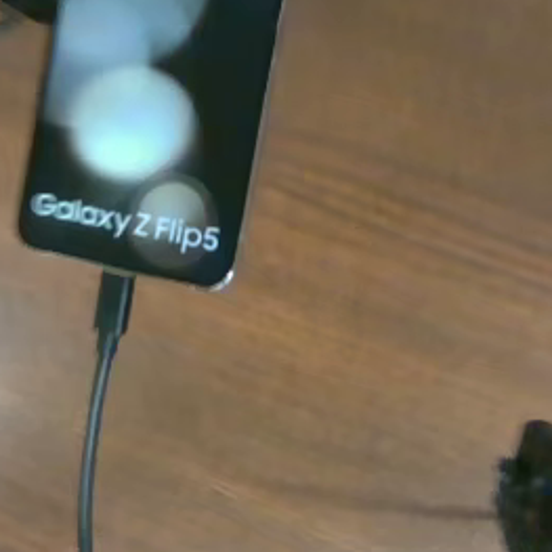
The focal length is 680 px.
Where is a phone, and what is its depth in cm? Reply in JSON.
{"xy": [150, 110], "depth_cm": 20.0}
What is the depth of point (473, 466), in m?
0.371
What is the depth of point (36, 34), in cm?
47.2
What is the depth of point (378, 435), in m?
0.382
